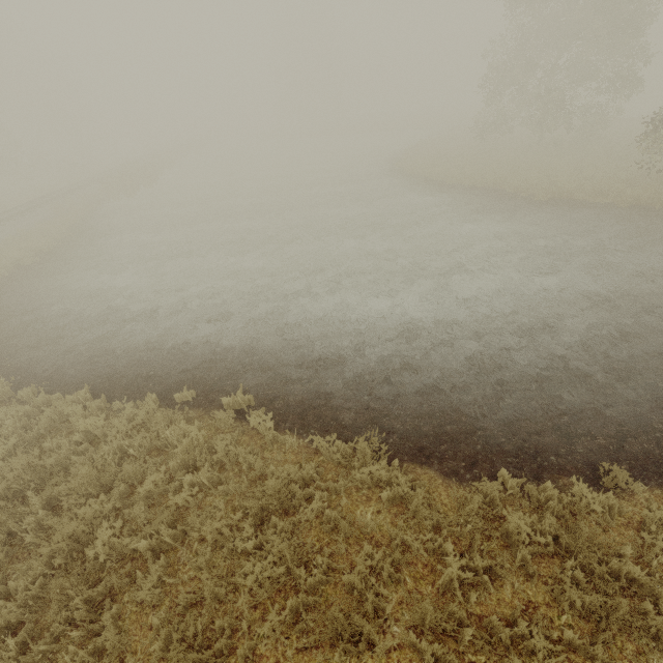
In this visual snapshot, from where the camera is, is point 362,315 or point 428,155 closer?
point 362,315

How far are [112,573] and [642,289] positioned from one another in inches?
504

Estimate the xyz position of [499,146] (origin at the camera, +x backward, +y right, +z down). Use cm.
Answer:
(-2584, 1312, -1442)

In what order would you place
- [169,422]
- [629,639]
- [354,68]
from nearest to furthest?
[629,639], [169,422], [354,68]

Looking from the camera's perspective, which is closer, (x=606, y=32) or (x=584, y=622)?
(x=584, y=622)

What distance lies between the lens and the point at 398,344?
805 cm

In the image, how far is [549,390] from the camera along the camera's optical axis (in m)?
6.41

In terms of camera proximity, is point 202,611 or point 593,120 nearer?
point 202,611

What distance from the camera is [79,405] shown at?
6801 millimetres

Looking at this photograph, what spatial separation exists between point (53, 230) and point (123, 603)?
862 inches

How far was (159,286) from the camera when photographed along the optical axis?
1223 centimetres

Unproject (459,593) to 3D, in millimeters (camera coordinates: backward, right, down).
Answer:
(-3748, 1447, 2957)

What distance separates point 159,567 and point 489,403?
5.85 meters

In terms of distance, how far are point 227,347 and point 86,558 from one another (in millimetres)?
4873

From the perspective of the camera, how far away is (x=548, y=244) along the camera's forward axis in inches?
462

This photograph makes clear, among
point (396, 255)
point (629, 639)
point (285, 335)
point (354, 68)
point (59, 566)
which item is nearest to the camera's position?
point (629, 639)

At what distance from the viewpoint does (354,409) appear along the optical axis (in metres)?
6.47

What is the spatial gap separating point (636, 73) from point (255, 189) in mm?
24063

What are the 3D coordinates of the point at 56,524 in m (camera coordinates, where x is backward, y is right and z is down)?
(-4.77, -3.96, 2.78)

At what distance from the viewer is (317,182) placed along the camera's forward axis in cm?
2430

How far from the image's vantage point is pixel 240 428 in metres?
6.34

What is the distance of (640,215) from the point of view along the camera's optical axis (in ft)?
42.3
